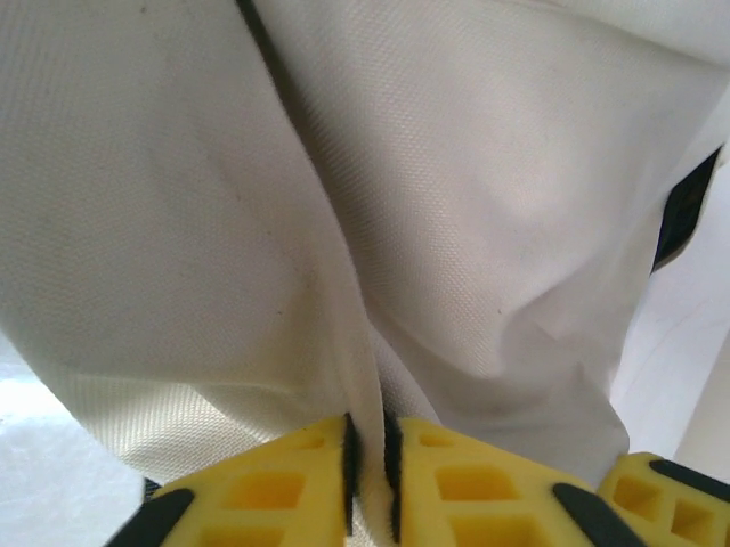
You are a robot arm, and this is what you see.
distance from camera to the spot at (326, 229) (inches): 4.1
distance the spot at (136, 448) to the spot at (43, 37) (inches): 3.3
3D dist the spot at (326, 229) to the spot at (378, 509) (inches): 2.4
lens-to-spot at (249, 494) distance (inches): 2.7
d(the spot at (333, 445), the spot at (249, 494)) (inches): 0.6
